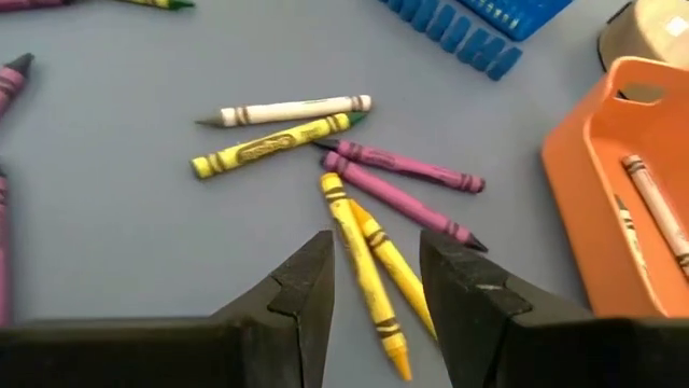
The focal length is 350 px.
Prompt: Please report the distance between the lens and point (72, 140). (Unit: mm) A rough figure will do. Tell me briefly.
Response: Roughly 145 millimetres from the viewpoint.

Prompt: Please report the distance between the lens and point (18, 106). (Unit: mm) A rough figure will do. Tell me briefly.
Response: Roughly 146 millimetres from the viewpoint.

Prompt: Please report the distance between the lens and point (155, 315). (Unit: mm) A rough figure will do. Tell me briefly.
Response: Roughly 125 millimetres from the viewpoint.

Prompt: Please report the distance between the lens and point (157, 188). (Unit: mm) A rough figure will do. Tell me briefly.
Response: Roughly 146 millimetres from the viewpoint.

Prompt: Please report the distance between the lens and point (630, 81). (Unit: mm) A rough figure will do. Tell me briefly.
Response: Roughly 188 millimetres from the viewpoint.

Prompt: Please report the distance between the lens and point (295, 225). (Unit: mm) A rough figure will do. Tell me briefly.
Response: Roughly 154 millimetres from the viewpoint.

Prompt: How far is point (30, 115) from where the picture was taken? (Unit: mm) A rough figure will do. Tell me briefly.
Response: Roughly 145 millimetres.

